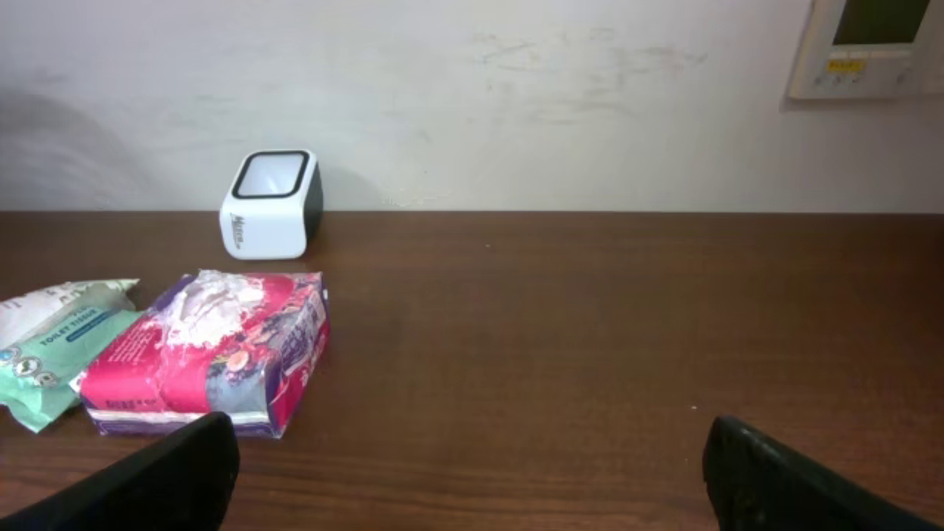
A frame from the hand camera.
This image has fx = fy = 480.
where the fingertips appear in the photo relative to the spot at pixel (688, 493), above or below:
Above.
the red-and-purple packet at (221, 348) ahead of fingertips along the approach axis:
0.175 meters.
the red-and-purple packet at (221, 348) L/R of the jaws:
Left.
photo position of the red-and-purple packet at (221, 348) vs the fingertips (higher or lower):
Higher.
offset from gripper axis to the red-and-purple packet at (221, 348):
Left: 0.154 meters, down: 0.100 meters.
